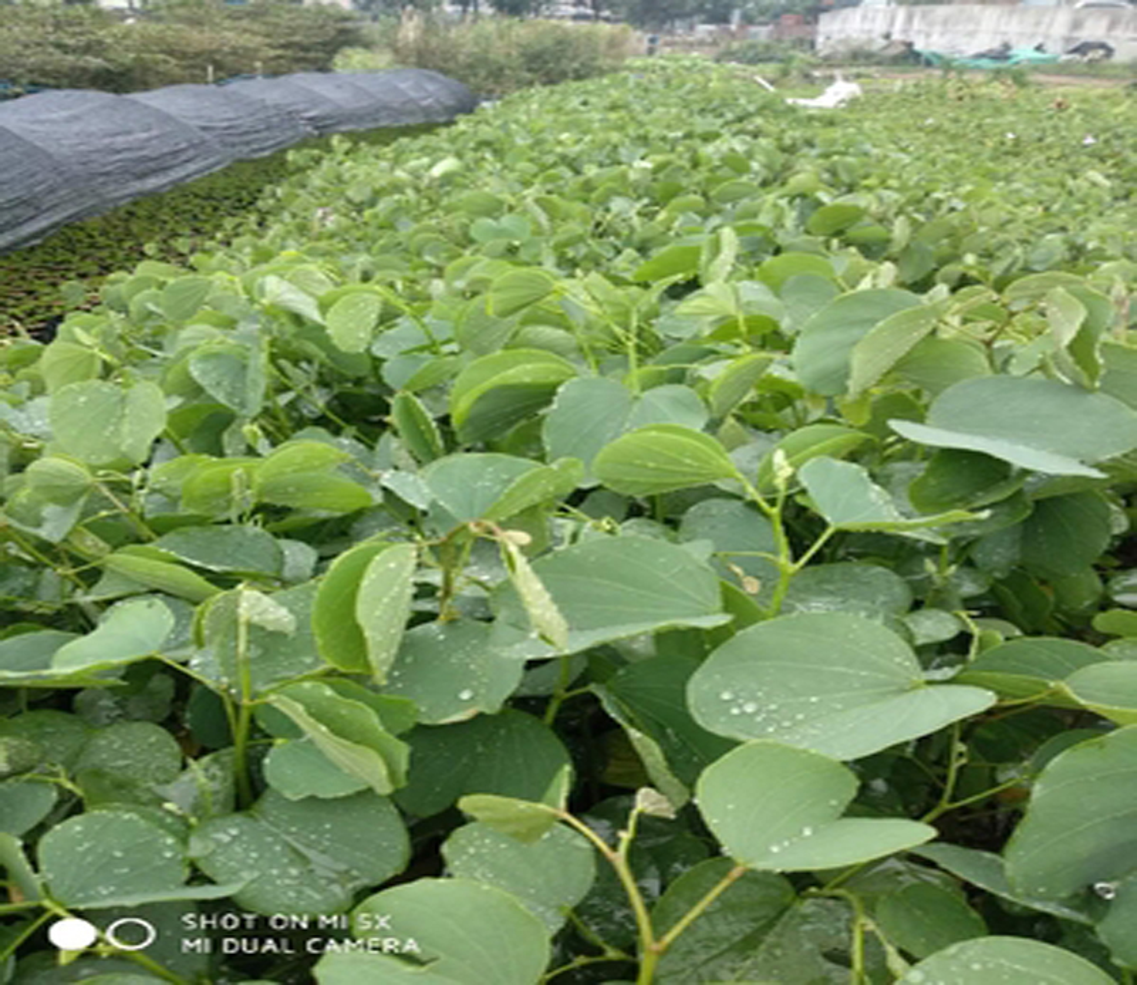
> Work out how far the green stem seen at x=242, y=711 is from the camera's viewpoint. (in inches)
Depth: 19.5 in.
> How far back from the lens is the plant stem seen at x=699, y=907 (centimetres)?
I'd say 42.5 cm.
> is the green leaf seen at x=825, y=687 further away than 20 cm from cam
Yes.
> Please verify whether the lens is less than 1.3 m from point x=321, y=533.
Yes.
